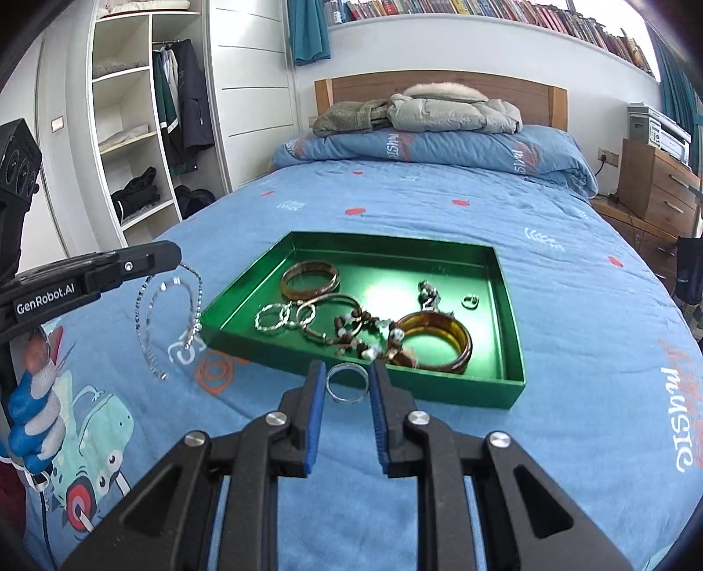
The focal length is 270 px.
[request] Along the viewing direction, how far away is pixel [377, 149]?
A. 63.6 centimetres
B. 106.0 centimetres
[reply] B. 106.0 centimetres
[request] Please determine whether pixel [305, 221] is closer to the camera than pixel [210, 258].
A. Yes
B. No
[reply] B. No
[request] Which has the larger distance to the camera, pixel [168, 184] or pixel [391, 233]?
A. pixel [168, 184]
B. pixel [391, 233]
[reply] A. pixel [168, 184]
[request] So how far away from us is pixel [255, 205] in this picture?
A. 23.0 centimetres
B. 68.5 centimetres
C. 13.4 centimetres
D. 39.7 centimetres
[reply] B. 68.5 centimetres
